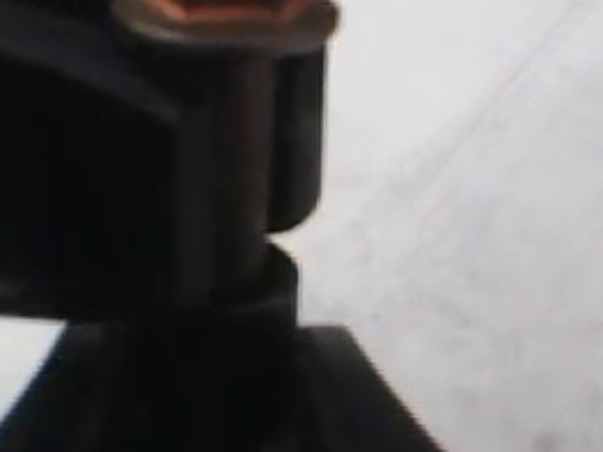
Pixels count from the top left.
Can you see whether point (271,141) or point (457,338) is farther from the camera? Point (457,338) lies farther out.
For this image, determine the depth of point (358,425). I'd estimate 97 mm.
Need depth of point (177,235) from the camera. Estimated at 92 mm.
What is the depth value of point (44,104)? 90 mm.
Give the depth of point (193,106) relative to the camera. 91 mm or so.
